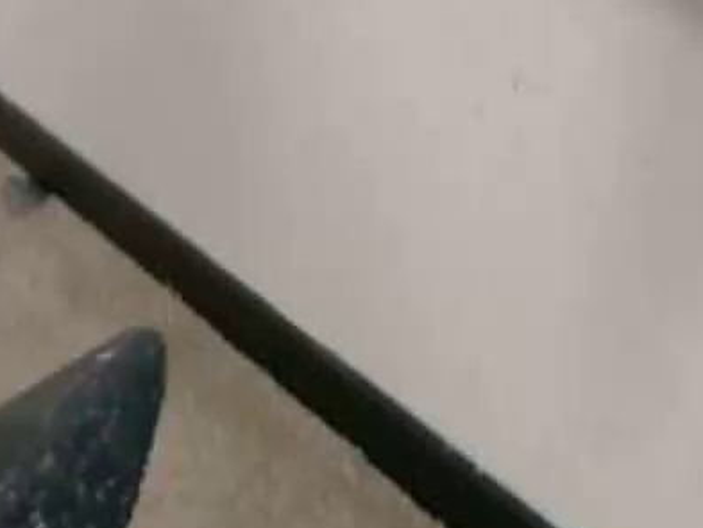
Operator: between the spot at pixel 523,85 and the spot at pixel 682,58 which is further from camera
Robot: the spot at pixel 523,85
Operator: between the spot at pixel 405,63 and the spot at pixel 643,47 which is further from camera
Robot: the spot at pixel 405,63
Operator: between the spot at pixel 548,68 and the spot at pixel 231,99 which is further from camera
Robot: the spot at pixel 231,99
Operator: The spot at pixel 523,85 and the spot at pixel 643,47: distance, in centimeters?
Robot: 8.4 centimeters
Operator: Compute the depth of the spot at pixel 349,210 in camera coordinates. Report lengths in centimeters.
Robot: 67.9 centimeters
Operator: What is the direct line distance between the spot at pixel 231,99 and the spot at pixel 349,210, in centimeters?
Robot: 13.3 centimeters
